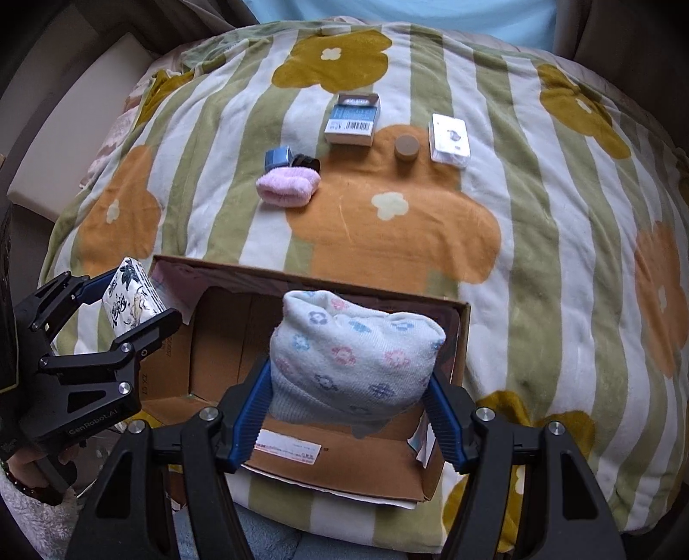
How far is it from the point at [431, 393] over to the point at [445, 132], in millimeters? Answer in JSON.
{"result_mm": 340}

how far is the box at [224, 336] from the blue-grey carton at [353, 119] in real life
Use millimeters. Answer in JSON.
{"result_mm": 339}

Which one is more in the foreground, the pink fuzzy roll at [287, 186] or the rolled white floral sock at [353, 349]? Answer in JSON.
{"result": "rolled white floral sock"}

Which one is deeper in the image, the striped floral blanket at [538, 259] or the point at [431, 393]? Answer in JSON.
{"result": "striped floral blanket at [538, 259]"}

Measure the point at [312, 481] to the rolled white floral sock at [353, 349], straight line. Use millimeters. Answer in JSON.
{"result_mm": 157}

